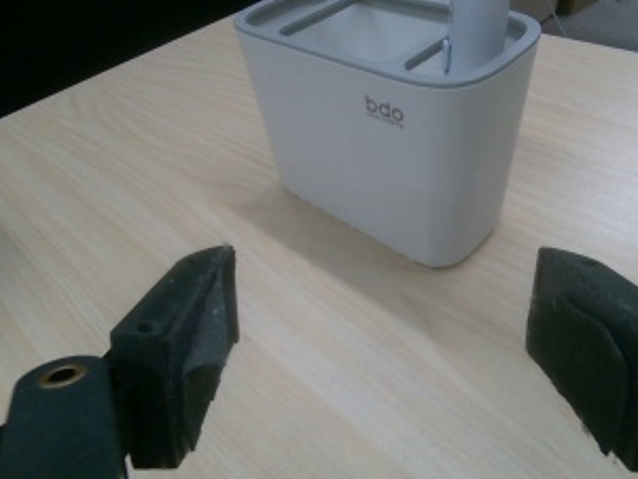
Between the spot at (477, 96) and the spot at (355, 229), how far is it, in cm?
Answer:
I'd say 12.6 cm.
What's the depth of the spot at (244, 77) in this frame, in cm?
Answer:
Maybe 44.5 cm.
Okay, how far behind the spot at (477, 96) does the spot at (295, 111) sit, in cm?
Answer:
Around 7.0 cm, I think.
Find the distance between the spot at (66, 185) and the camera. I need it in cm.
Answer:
Maybe 35.8 cm.
